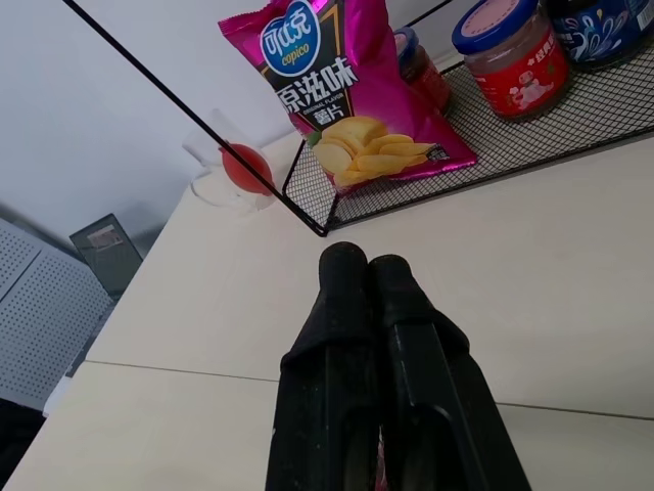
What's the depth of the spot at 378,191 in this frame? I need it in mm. about 374 millimeters
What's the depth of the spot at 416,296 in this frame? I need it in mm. about 78 millimeters
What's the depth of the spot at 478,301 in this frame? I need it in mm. about 245 millimeters
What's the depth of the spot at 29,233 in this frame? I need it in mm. about 1336 millimeters
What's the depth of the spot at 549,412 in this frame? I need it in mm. about 187 millimeters
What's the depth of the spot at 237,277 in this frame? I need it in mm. about 463 millimeters
